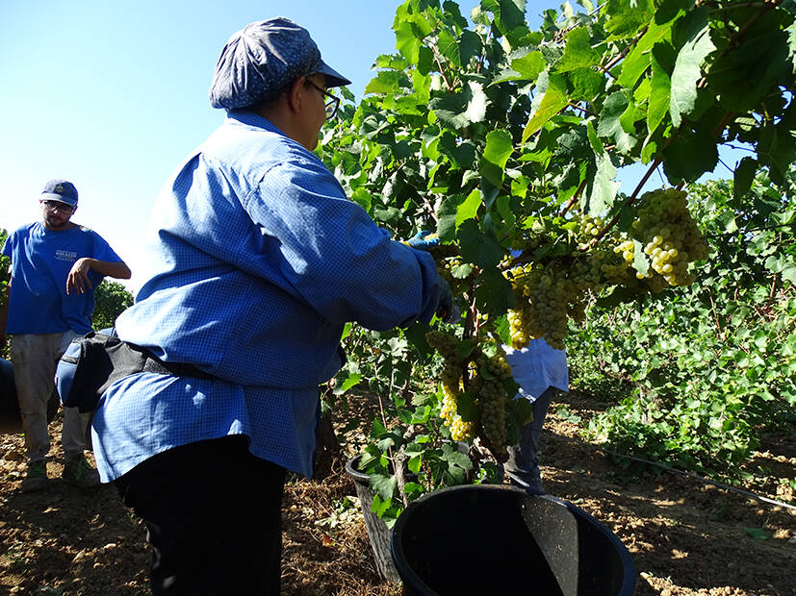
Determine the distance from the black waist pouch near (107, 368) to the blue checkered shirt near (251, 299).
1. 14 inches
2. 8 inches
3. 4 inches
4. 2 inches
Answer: 1
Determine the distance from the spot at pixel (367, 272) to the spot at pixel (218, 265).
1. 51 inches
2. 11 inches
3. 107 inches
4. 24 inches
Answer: 2
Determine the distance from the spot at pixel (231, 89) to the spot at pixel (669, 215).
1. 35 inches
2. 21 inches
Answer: 1
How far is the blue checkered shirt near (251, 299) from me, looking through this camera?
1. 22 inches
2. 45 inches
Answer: 2
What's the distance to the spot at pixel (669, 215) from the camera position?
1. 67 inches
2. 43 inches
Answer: 2
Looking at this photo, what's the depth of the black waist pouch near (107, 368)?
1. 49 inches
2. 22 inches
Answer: 1
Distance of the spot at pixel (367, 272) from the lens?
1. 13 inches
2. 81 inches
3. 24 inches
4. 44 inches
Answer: 4
